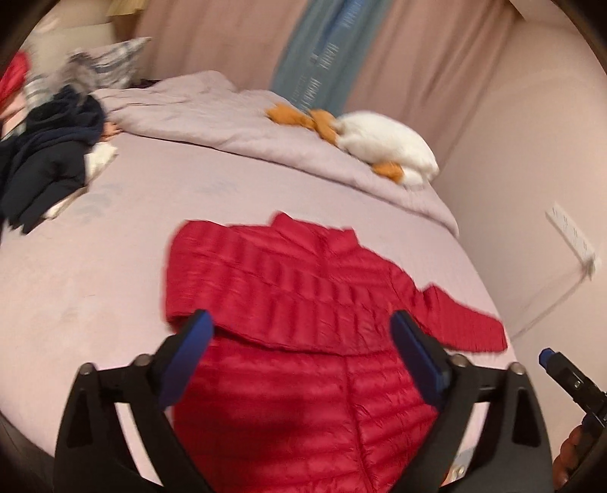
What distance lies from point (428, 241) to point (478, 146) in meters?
1.045

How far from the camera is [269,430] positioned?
0.196 meters

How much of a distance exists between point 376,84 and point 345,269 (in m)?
1.273

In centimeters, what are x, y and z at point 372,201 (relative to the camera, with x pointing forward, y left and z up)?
(78.1, -24.0, 16.3)

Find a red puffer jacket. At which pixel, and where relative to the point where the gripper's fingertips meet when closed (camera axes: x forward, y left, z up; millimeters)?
[304,341], offset (148, 0, -84)

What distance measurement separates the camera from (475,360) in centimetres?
40.4

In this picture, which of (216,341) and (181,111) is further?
(181,111)

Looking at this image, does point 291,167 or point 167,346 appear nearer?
point 167,346

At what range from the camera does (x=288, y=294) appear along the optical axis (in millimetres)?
314

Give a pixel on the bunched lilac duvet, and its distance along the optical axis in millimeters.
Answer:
[213, 110], 737 millimeters

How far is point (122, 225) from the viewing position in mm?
334

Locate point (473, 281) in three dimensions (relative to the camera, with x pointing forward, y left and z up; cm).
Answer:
(67.2, -60.9, -11.9)

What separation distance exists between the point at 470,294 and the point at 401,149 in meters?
0.585

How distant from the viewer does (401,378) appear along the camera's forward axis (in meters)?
0.291

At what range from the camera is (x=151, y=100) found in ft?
1.994

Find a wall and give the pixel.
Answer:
[531, 190]

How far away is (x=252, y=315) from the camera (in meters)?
0.266

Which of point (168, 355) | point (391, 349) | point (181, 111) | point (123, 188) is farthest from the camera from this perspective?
point (181, 111)

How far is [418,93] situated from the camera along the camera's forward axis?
43.66 inches

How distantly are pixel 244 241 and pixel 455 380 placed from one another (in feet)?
1.043
